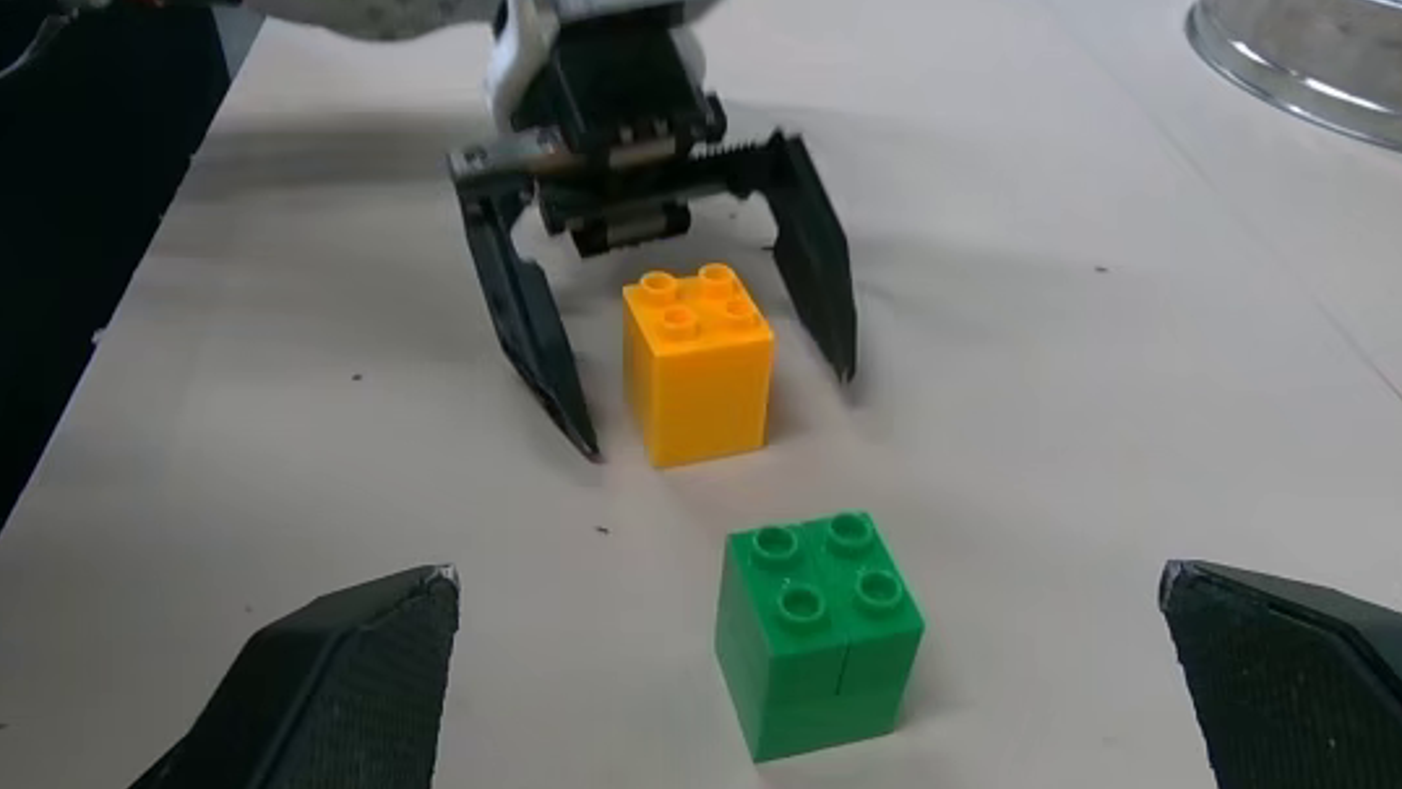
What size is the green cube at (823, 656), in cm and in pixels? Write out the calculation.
Real span ≈ 4.5 cm
Edge pixels: (794, 522), (843, 743)
Apparent span = sqrt((843 - 794)^2 + (743 - 522)^2) = 226 px
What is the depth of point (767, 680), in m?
0.185
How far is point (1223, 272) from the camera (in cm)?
35.1
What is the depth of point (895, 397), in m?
0.284
